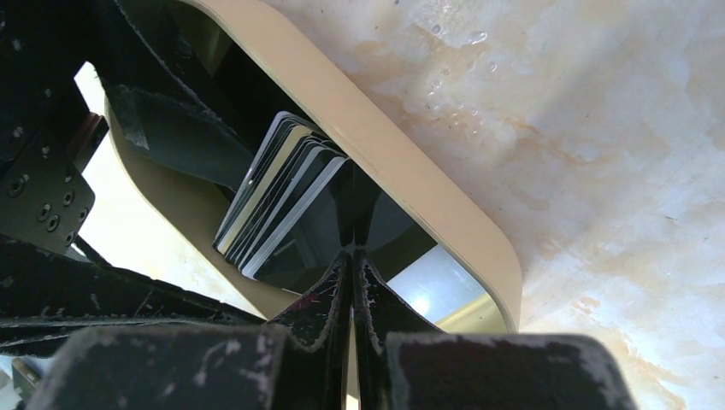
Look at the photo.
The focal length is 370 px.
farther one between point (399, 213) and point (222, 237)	point (222, 237)
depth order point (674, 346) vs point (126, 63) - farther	point (674, 346)
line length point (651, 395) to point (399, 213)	13.3 centimeters
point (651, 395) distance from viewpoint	15.4 centimeters
